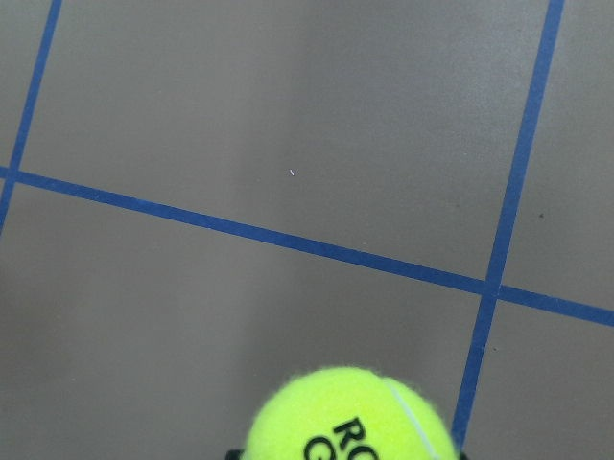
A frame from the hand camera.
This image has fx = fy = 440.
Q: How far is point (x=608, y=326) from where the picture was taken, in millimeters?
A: roughly 289 mm
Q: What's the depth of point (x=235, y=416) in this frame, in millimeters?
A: roughly 327 mm
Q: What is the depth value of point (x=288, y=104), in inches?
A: roughly 13.4 in
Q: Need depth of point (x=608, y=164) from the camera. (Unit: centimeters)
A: roughly 29.7 cm
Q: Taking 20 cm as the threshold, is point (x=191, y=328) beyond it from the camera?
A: yes
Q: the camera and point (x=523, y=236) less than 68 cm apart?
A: yes
